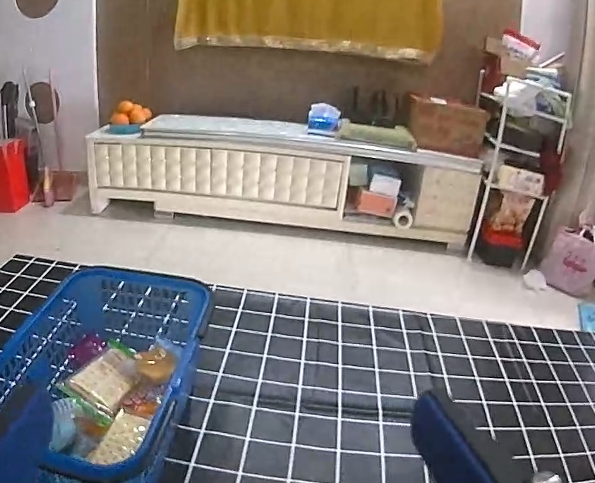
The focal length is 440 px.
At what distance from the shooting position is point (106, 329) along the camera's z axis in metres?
0.492

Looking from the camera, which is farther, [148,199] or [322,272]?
[148,199]

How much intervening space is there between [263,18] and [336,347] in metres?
1.577

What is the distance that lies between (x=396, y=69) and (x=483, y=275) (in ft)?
3.186

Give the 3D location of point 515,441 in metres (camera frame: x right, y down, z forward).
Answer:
(0.284, 0.241, 0.453)

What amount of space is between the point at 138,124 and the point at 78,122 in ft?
1.625

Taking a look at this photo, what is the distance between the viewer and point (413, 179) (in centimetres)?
178.3

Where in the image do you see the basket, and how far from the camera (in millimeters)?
[3,372], 309 millimeters

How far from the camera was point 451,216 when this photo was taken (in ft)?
5.911

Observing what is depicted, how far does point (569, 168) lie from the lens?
5.293 feet

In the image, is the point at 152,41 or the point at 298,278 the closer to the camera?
the point at 298,278

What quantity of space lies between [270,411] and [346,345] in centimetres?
16.6

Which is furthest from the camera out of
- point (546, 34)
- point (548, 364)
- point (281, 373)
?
point (546, 34)

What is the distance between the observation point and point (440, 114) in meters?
1.674

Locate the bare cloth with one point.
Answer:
(336, 422)

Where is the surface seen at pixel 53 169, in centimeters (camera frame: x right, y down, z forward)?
(-127.8, -40.3, 201.5)

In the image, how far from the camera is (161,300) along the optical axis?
46.6cm

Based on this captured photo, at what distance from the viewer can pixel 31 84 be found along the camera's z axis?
1.827 meters

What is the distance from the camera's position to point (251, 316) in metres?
0.625
